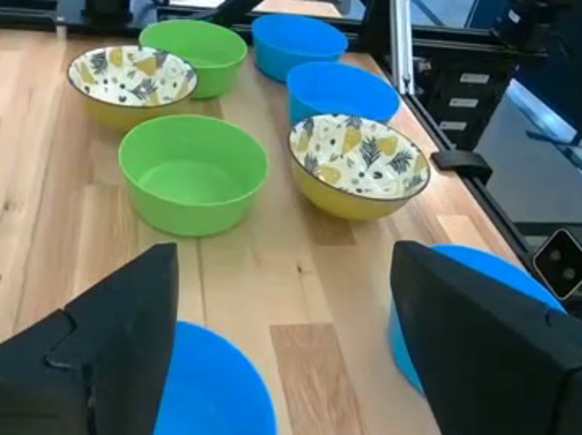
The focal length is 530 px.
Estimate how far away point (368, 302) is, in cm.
39.9
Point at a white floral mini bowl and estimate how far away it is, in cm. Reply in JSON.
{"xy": [360, 166], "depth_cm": 49.9}
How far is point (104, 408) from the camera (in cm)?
6.5
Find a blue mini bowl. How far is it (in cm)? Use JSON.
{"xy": [215, 421], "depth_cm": 30.7}
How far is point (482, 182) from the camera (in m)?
0.55
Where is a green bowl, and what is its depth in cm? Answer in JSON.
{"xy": [194, 161], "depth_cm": 48.0}
